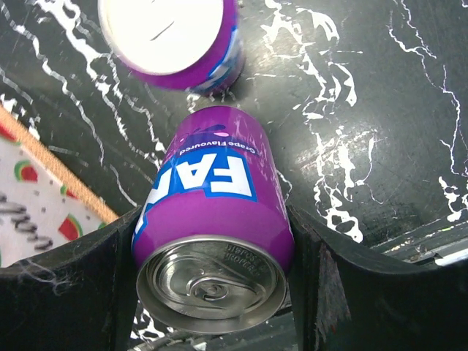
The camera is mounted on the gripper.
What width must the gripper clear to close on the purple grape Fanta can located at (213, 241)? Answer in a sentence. Edge to edge, the purple grape Fanta can located at (213, 241) spans 2.4 inches.
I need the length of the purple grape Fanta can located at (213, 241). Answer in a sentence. The actual length of the purple grape Fanta can located at (213, 241) is close to 4.8 inches.
